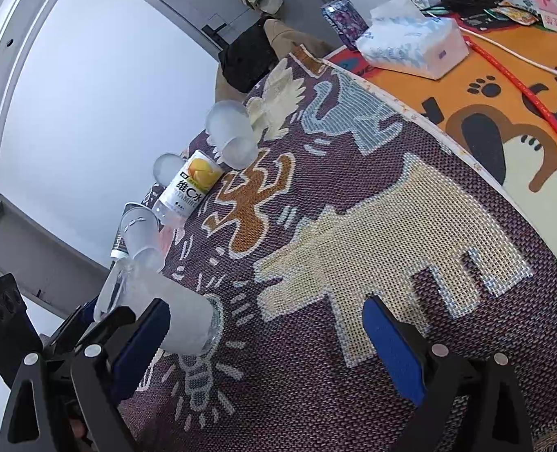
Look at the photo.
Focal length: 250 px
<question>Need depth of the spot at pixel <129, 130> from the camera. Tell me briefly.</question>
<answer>Somewhere near 1646 millimetres.</answer>
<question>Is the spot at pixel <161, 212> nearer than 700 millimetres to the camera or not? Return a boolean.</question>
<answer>true</answer>
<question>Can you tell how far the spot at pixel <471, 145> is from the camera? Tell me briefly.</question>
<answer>Looks like 154 millimetres.</answer>
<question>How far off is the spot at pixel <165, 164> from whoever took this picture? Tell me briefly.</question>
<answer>Roughly 519 millimetres from the viewpoint.</answer>
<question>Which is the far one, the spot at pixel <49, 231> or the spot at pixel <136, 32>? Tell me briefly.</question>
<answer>Farther: the spot at pixel <49, 231></answer>
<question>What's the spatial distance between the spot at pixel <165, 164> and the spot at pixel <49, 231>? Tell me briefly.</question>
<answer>Roughly 2816 millimetres in a straight line.</answer>
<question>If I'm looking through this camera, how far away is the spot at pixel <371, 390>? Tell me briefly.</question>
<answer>Depth: 113 millimetres.</answer>
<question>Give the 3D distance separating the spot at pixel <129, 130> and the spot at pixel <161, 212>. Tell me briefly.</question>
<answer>1759 millimetres</answer>
